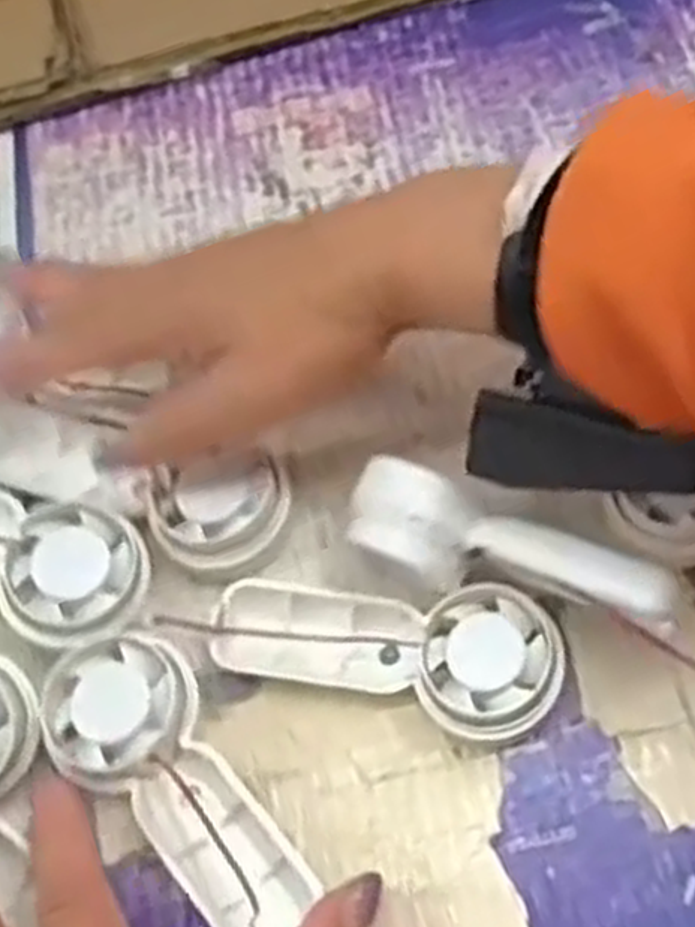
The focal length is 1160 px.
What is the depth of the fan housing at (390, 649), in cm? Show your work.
Opposite edges: (222, 591), (563, 693)
Actual size: about 11.3 cm
Size in pixels = sqrt((563 - 222)^2 + (693 - 591)^2) = 356 px
Depth = focal length * actual size / size in pixels = 1160 * 11.3 / 356 = 36.8 cm
